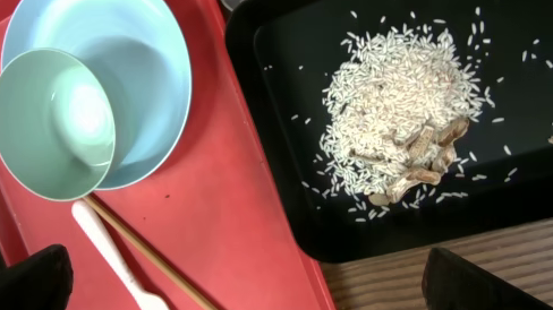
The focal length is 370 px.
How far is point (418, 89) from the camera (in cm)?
24.5
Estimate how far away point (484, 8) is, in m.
0.236
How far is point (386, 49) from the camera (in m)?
0.255
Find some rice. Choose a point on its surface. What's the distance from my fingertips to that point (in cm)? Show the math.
Where the fingertips would meet: pixel (246, 264), depth ≈ 9.5 cm
Rice: pixel (402, 88), depth ≈ 24.9 cm
Forward = object depth - fingertip depth = 24.9 - 9.5 = 15.4 cm
Right of the fingertips ≈ 10.6 cm
Down from the fingertips ≈ -6.2 cm
Straight-line distance = √(forward² + right² + down²) = √(15.4² + 10.6² + (-6.2)²) = 19.7 cm
